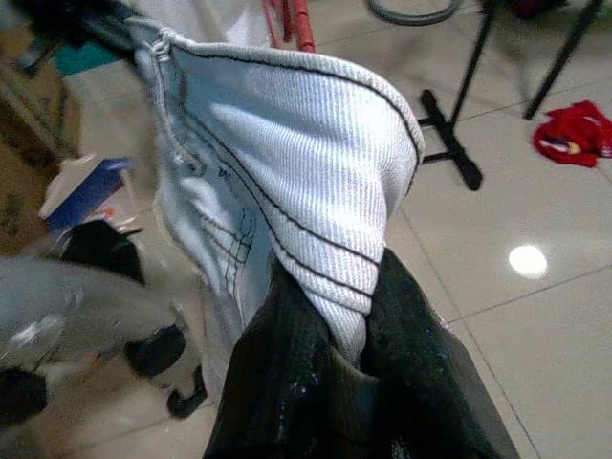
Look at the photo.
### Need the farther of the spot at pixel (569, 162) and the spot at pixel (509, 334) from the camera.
The spot at pixel (569, 162).

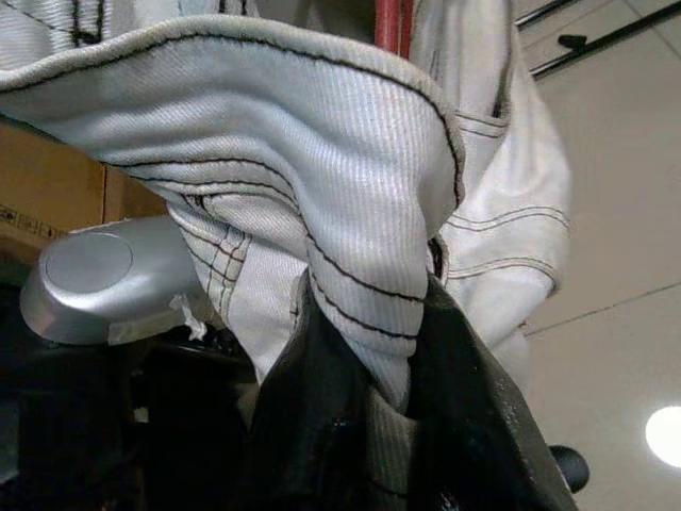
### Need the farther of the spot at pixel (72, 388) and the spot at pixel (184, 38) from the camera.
The spot at pixel (72, 388).

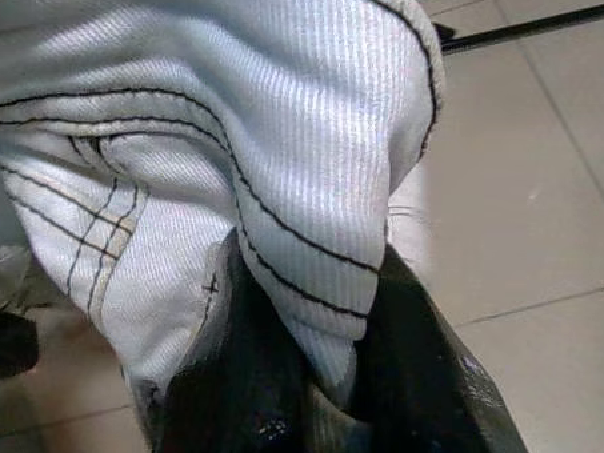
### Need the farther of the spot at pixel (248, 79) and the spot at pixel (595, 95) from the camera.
The spot at pixel (595, 95).

